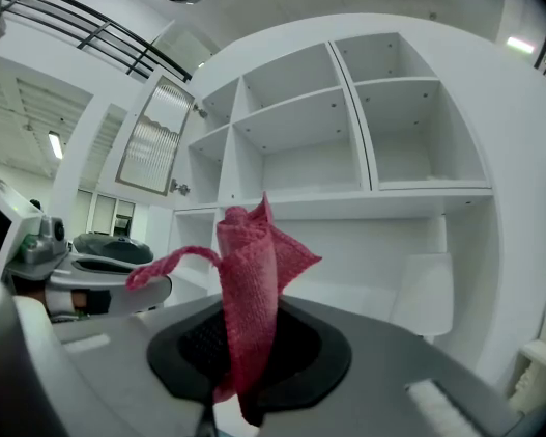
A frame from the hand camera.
<question>I'd like the distance from the camera to the red cloth seen at 250,282. Answer in a sentence.</question>
<answer>It's about 7.1 cm away.</answer>
<question>Find the depth of the surface at 197,77. Tell me briefly.</question>
<answer>Close to 154.4 cm.</answer>
<question>Tell me the distance from the viewpoint to the surface at 204,127. Tell me briefly.</question>
<answer>Close to 70.2 cm.</answer>
<question>The surface at 130,211 is how far from the camera? Tell me briefly.</question>
<answer>Depth: 513.7 cm.</answer>
<question>Work out how far the surface at 277,194 is from the red cloth seen at 250,282. Tell me briefly.</question>
<answer>Around 59.0 cm, point to point.</answer>
<question>Guess how far the surface at 277,194 is from the lens. Tell me briefly.</question>
<answer>64.7 cm, roughly.</answer>
<question>For this image, determine the depth of the surface at 154,233. Tell me briefly.</question>
<answer>122.9 cm or so.</answer>
<question>Report the depth value at the surface at 273,75. Answer in a sentence.</question>
<answer>It's roughly 55.4 cm from the lens.</answer>
